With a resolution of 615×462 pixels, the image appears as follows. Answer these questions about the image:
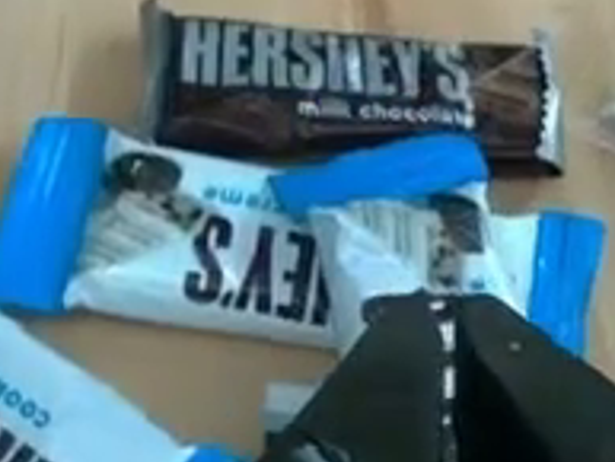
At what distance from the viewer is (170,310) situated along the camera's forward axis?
15.2 centimetres

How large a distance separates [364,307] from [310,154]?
1.32 inches

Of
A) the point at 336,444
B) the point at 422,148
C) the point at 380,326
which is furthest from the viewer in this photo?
the point at 422,148

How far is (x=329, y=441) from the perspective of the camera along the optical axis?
73 mm

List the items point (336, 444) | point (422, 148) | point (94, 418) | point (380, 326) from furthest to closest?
point (422, 148) > point (94, 418) > point (380, 326) > point (336, 444)

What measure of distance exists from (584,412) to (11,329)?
0.301 ft

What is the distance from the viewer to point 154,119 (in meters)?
0.173

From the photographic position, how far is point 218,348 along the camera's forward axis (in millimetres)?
157

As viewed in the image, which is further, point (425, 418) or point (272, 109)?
point (272, 109)

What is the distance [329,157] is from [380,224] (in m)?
0.020

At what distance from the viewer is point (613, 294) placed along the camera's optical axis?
176mm

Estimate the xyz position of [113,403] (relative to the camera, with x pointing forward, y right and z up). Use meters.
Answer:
(0.144, -0.026, -0.023)

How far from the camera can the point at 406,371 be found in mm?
86

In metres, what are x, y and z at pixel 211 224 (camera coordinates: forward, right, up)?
(0.157, -0.014, 0.001)

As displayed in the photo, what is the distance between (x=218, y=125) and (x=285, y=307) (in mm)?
35

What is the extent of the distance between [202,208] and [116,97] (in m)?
0.034

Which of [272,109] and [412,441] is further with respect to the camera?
[272,109]

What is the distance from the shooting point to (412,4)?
0.202 m

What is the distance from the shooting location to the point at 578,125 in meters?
0.190

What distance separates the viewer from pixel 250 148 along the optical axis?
170 mm

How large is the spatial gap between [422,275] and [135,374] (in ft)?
0.145

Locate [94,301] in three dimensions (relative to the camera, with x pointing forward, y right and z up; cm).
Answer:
(15.1, -3.0, -1.0)

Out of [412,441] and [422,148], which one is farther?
[422,148]
